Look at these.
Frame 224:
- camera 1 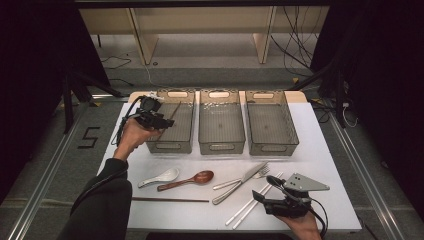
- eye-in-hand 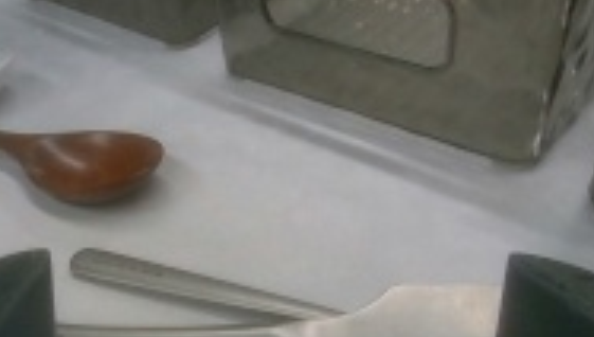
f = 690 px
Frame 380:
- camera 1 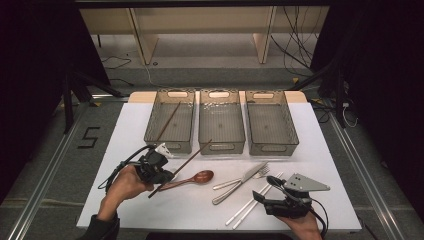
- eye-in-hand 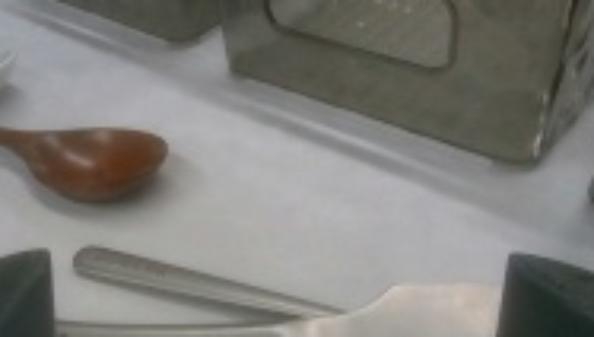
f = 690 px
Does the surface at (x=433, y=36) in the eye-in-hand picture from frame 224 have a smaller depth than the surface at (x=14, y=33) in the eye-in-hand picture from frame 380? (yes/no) Yes
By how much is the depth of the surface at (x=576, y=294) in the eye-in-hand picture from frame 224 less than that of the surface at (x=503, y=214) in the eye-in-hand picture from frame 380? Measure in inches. 6.3 in
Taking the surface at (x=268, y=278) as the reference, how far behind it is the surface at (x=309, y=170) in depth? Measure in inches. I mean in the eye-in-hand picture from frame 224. 1.8 in
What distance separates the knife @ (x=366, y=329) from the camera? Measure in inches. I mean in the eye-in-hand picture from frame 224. 7.9 in
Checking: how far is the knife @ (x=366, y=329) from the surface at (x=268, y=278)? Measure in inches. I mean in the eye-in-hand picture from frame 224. 1.7 in
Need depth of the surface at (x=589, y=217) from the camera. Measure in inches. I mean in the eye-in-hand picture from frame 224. 9.6 in
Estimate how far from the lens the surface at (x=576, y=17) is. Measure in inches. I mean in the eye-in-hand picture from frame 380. 9.3 in
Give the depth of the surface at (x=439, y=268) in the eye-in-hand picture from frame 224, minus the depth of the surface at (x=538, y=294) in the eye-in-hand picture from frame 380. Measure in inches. 5.4 in
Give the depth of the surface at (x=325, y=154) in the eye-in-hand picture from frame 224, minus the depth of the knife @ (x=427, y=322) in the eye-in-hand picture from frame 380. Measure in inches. 3.1 in
